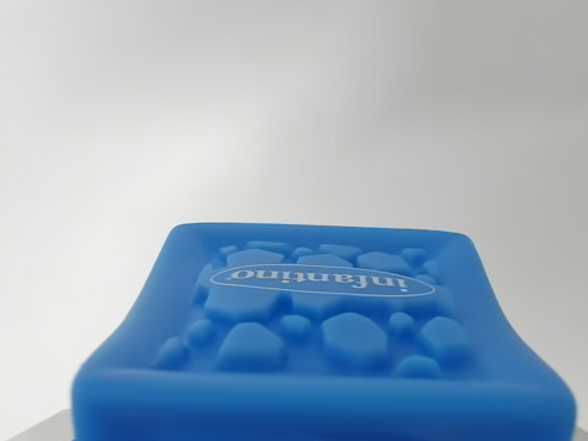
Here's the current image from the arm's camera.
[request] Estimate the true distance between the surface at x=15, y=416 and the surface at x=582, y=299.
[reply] approx. 22.4 centimeters
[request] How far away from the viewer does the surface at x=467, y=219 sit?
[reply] approx. 22.3 centimeters
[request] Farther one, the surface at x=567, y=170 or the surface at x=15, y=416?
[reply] the surface at x=15, y=416
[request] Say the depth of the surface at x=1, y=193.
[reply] approx. 23.1 centimeters
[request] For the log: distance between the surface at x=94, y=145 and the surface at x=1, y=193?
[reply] approx. 3.9 centimeters
